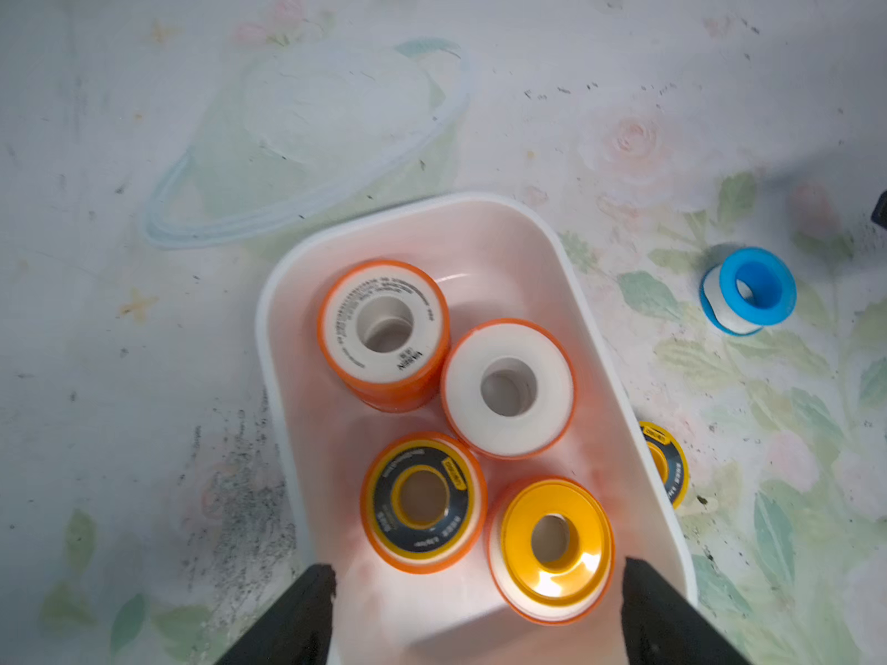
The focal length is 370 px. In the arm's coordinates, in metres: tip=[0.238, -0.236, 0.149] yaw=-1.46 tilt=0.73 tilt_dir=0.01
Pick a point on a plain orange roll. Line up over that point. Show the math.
Plain orange roll: pixel (509, 388)
Where the gripper would land: (458, 512)
Gap right in the image ≈ 0.031 m
Gap up in the image ≈ 0.063 m
Image right, in the arm's axes = (cos(yaw), sin(yaw)) = (cos(-1.46), sin(-1.46)) = (0.111, -0.994)
Image up, in the arm's axes = (-sin(yaw), cos(yaw)) = (0.994, 0.111)
Move = gap right · image right + gap up · image up = 0.031 · (0.111, -0.994) + 0.063 · (0.994, 0.111) = (0.066, -0.024) m
Goal = tip + move = (0.238, -0.236) + (0.066, -0.024) = (0.304, -0.260) m
Distance to move = √(0.066² + (-0.024)²) = 0.070 m
Lined up before the move (within 0.02 m)? 0.070 ≥ 0.02, so no
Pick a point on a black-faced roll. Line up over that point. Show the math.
Black-faced roll: pixel (424, 501)
Where the gripper would land: (458, 512)
Gap right in the image ≈ -0.018 m
Gap up in the image ≈ 0.005 m
Image right, in the arm's axes = (cos(yaw), sin(yaw)) = (cos(-1.46), sin(-1.46)) = (0.111, -0.994)
Image up, in the arm's axes = (-sin(yaw), cos(yaw)) = (0.994, 0.111)
Move = gap right · image right + gap up · image up = -0.018 · (0.111, -0.994) + 0.005 · (0.994, 0.111) = (0.003, 0.018) m
Goal = tip + move = (0.238, -0.236) + (0.003, 0.018) = (0.241, -0.218) m
Distance to move = √(0.003² + 0.018²) = 0.018 m
Lined up before the move (within 0.02 m)? 0.018 < 0.02, so yes
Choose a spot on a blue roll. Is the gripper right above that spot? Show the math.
Blue roll: pixel (757, 287)
Where the gripper would land: (458, 512)
Gap right in the image ≈ 0.218 m
Gap up in the image ≈ 0.138 m
Image right, in the arm's axes = (cos(yaw), sin(yaw)) = (cos(-1.46), sin(-1.46)) = (0.111, -0.994)
Image up, in the arm's axes = (-sin(yaw), cos(yaw)) = (0.994, 0.111)
Move = gap right · image right + gap up · image up = 0.218 · (0.111, -0.994) + 0.138 · (0.994, 0.111) = (0.161, -0.201) m
Goal = tip + move = (0.238, -0.236) + (0.161, -0.201) = (0.399, -0.437) m
Distance to move = √(0.161² + (-0.201)²) = 0.258 m
Lined up (within 0.02 m)? 0.258 ≥ 0.02, so no
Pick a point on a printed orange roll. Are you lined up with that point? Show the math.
Printed orange roll: pixel (385, 334)
Where the gripper would land: (458, 512)
Gap right in the image ≈ -0.044 m
Gap up in the image ≈ 0.091 m
Image right, in the arm's axes = (cos(yaw), sin(yaw)) = (cos(-1.46), sin(-1.46)) = (0.111, -0.994)
Image up, in the arm's axes = (-sin(yaw), cos(yaw)) = (0.994, 0.111)
Move = gap right · image right + gap up · image up = -0.044 · (0.111, -0.994) + 0.091 · (0.994, 0.111) = (0.086, 0.054) m
Goal = tip + move = (0.238, -0.236) + (0.086, 0.054) = (0.324, -0.182) m
Distance to move = √(0.086² + 0.054²) = 0.102 m
Lined up (within 0.02 m)? 0.102 ≥ 0.02, so no
